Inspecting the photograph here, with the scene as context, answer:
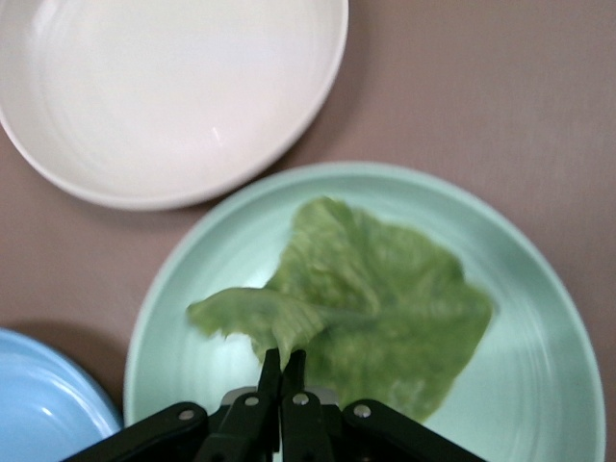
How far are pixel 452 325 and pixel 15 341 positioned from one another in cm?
20.2

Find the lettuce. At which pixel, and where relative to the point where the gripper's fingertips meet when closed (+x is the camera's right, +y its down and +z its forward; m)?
(385, 308), offset (0.044, -0.026, 0.001)

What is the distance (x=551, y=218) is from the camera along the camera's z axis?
17.9cm

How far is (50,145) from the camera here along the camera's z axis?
7.93 inches

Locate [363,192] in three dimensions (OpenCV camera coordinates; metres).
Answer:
(0.025, -0.019, 0.173)

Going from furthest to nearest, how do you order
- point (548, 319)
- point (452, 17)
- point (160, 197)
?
point (452, 17)
point (160, 197)
point (548, 319)

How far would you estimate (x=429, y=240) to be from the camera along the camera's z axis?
0.17 metres

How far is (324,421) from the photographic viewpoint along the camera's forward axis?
103 millimetres

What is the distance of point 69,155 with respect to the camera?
0.662 ft

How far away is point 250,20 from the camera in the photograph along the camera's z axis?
20.8 cm

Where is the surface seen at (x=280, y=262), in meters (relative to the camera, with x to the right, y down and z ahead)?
(-0.014, 0.014, 0.172)

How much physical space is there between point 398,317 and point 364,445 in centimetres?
6.8

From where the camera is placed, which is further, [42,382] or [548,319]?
[42,382]

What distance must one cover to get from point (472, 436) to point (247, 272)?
0.404 ft

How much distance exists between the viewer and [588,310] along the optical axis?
171 mm

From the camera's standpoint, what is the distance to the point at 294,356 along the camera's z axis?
0.15 meters

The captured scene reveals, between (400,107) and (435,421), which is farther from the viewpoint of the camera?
(400,107)

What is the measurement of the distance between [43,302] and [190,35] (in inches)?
6.81
